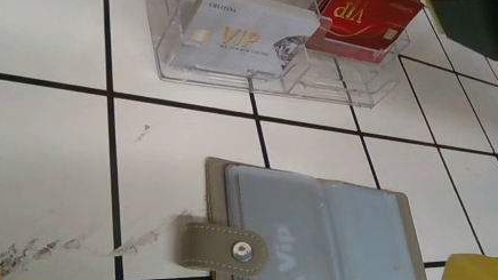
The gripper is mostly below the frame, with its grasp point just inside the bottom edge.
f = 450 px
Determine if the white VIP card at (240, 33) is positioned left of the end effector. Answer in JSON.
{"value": false}
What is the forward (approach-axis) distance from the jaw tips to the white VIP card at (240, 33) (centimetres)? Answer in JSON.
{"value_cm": 17.4}
